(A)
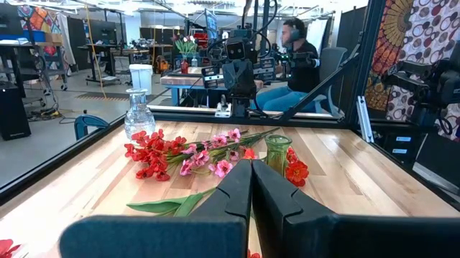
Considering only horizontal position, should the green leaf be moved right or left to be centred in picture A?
right
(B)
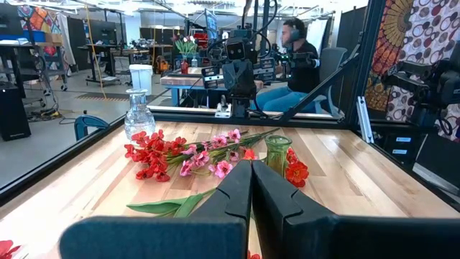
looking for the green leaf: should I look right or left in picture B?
left
